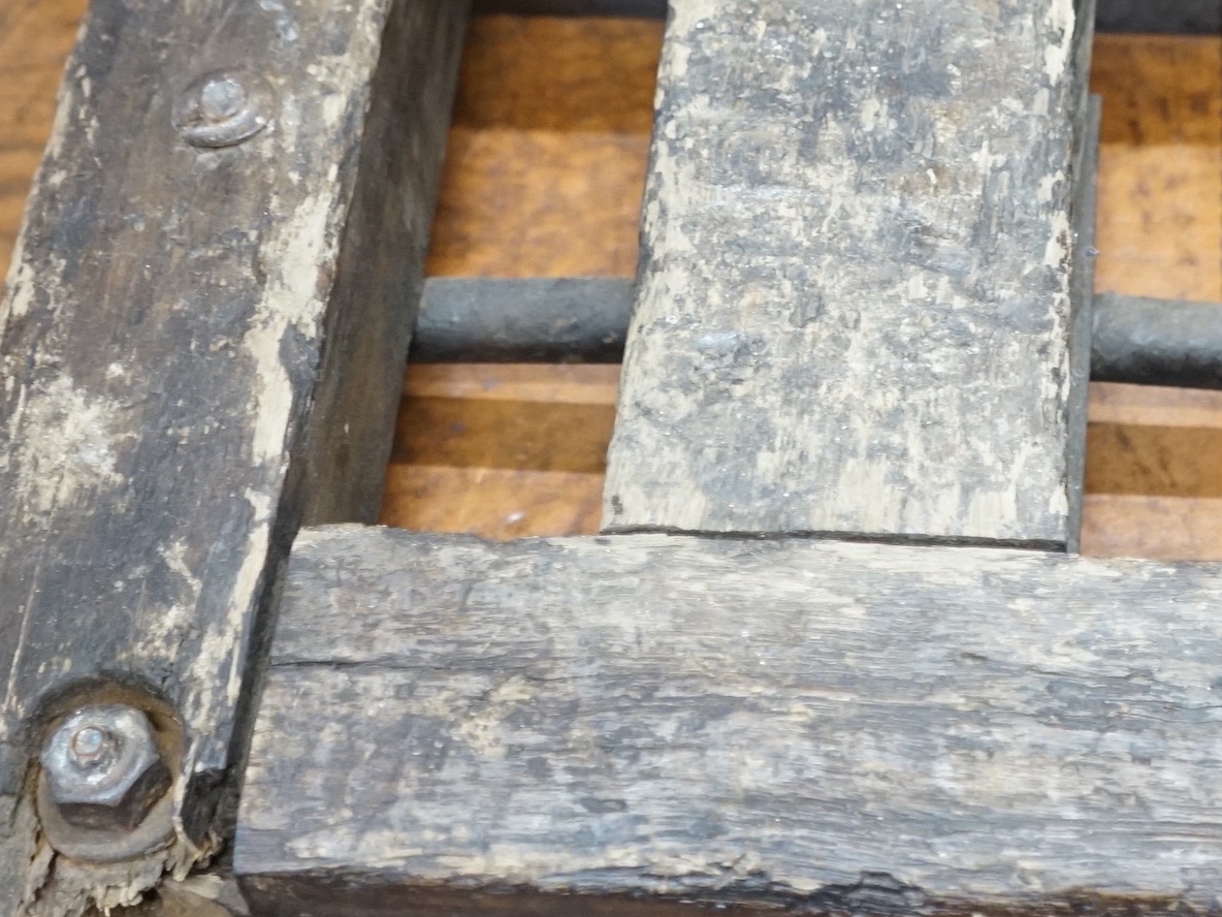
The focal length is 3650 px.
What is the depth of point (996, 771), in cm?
89.4
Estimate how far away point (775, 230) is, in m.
0.995
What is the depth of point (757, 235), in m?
0.994
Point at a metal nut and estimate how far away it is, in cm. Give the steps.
Position in the image: (104, 768)
Endpoints: (99, 828), (106, 705)
Span in the image = √((106 − 99)² + (828 − 705)²) = 123 px
Real span ≈ 3.0 cm
Distance = focal length × real span / span in the image = 3650 × 3.0 / 123 = 89.0 cm
